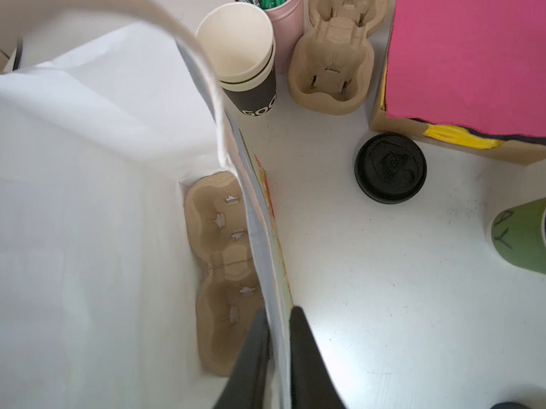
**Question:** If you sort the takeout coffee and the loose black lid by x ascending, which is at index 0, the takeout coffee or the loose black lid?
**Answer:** the loose black lid

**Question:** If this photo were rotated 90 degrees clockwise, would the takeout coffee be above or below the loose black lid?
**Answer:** below

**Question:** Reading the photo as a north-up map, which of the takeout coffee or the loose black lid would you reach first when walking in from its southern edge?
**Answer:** the takeout coffee

